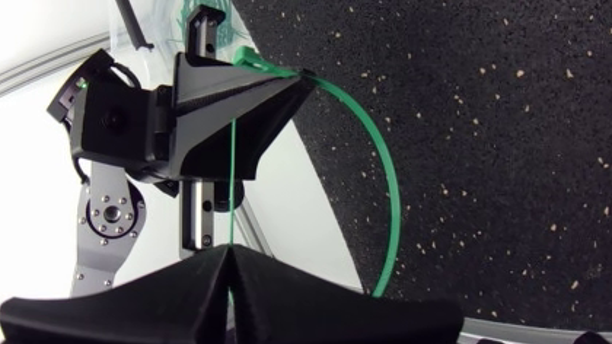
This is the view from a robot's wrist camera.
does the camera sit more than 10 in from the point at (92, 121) no
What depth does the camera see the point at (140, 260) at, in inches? 26.7 in
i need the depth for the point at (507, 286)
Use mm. 270 mm
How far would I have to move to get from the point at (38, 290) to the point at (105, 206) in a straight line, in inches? 23.8 in
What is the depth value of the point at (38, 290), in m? 0.537 m
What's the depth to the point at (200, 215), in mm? 181 mm
